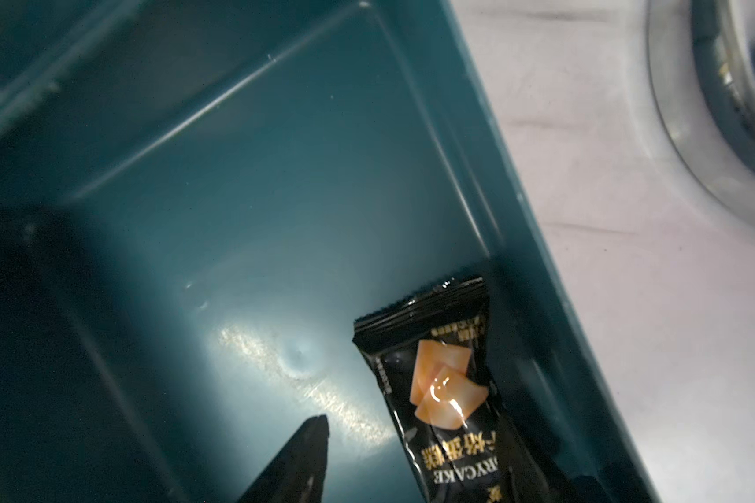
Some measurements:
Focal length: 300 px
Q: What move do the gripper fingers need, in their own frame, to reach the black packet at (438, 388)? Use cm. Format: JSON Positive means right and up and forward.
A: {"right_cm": 0.8, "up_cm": 0.5, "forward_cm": 1.3}
